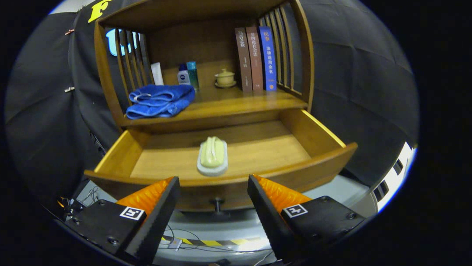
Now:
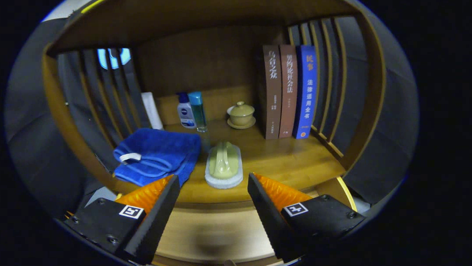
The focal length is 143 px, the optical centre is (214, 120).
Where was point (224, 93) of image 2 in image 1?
[213, 65]
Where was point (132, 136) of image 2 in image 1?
[143, 88]
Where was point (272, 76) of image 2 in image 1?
[241, 45]
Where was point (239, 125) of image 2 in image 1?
[223, 85]
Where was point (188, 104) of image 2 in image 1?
[186, 71]
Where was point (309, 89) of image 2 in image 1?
[268, 52]
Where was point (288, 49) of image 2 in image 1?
[251, 29]
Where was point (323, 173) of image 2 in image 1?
[286, 103]
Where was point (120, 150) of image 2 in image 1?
[135, 94]
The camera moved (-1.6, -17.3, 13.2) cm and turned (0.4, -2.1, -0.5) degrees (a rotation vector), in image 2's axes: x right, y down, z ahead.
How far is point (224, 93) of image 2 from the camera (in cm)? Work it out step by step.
Match in image 1: (213, 65)
Lens distortion: too large to triangulate
Depth ≈ 46.9 cm
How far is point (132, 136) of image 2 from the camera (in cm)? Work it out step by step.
Match in image 1: (143, 88)
Lens distortion: too large to triangulate
Depth ≈ 31.2 cm
